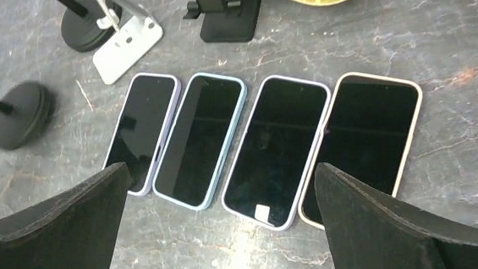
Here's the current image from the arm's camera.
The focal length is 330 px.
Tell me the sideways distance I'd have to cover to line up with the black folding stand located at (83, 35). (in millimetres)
left 210 millimetres
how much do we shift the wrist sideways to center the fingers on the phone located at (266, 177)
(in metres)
right 0.043 metres
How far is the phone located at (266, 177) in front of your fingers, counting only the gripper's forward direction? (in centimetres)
approximately 9.1 centimetres
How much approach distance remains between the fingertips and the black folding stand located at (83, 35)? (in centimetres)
approximately 34.5 centimetres
